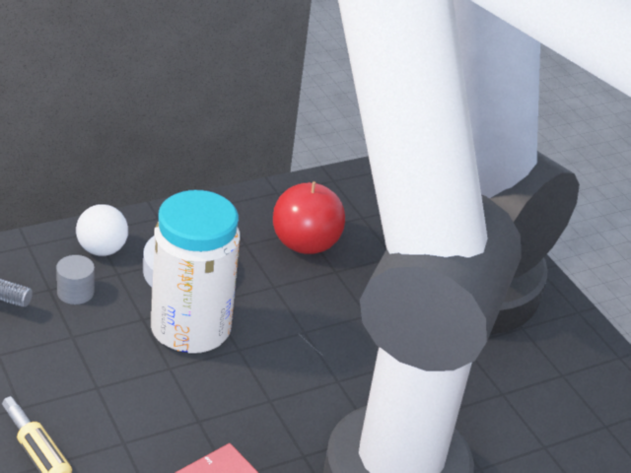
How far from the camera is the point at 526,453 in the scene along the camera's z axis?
0.942 m

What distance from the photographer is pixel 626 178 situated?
8.259ft

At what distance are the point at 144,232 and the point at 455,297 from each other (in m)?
0.434

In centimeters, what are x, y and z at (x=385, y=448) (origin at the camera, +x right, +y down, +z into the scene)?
(4.7, 14.3, 84.2)

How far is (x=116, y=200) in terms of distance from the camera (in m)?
1.529

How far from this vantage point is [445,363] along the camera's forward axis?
759mm

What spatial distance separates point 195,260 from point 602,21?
38.6 centimetres

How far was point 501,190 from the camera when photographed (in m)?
0.962

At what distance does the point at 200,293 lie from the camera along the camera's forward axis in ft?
3.076

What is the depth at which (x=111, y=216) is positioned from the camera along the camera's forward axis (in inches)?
40.93

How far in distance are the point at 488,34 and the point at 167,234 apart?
273 mm

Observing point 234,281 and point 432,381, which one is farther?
point 234,281

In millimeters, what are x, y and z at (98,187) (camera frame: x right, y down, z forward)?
(-261, -59, 1503)

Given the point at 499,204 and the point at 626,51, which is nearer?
the point at 626,51

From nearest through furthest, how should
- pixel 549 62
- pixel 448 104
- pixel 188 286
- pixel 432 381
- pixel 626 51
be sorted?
pixel 626 51 → pixel 448 104 → pixel 432 381 → pixel 188 286 → pixel 549 62

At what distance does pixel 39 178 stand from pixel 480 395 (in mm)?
679

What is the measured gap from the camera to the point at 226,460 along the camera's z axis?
0.810m
